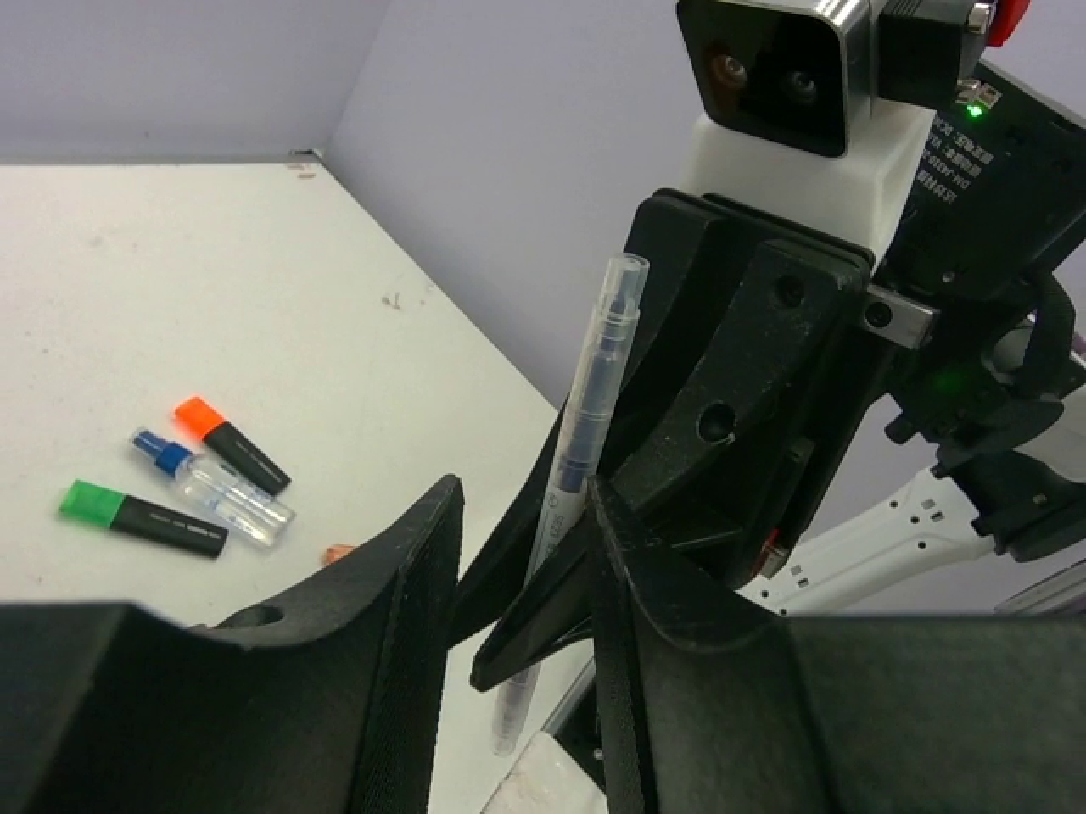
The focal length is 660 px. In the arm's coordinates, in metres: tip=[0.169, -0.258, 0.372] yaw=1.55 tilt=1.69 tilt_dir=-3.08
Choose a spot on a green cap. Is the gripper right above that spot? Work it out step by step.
Green cap: at (95, 504)
Spot straight below the gripper: (485, 555)
Error right in the image ≈ -0.135 m
Error up in the image ≈ 0.205 m
Image right, in the arm's axes = (cos(yaw), sin(yaw)) = (cos(1.55), sin(1.55)) = (0.021, 1.000)
Image up, in the arm's axes = (-sin(yaw), cos(yaw)) = (-1.000, 0.021)
Move = error right × image right + error up × image up = -0.135 × (0.021, 1.000) + 0.205 × (-1.000, 0.021) = (-0.208, -0.131) m
New position = tip + move = (0.169, -0.258) + (-0.208, -0.131) = (-0.039, -0.389) m
Distance to move = √((-0.208)² + (-0.131)²) = 0.246 m
Lined up (within 0.02 m)? 0.246 ≥ 0.02, so no
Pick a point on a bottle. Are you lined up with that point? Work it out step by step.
Bottle: at (206, 482)
Spot straight below the gripper: (485, 555)
Error right in the image ≈ -0.080 m
Error up in the image ≈ 0.248 m
Image right, in the arm's axes = (cos(yaw), sin(yaw)) = (cos(1.55), sin(1.55)) = (0.021, 1.000)
Image up, in the arm's axes = (-sin(yaw), cos(yaw)) = (-1.000, 0.021)
Move = error right × image right + error up × image up = -0.080 × (0.021, 1.000) + 0.248 × (-1.000, 0.021) = (-0.250, -0.075) m
New position = tip + move = (0.169, -0.258) + (-0.250, -0.075) = (-0.081, -0.333) m
Distance to move = √((-0.250)² + (-0.075)²) = 0.261 m
Lined up (within 0.02 m)? 0.261 ≥ 0.02, so no
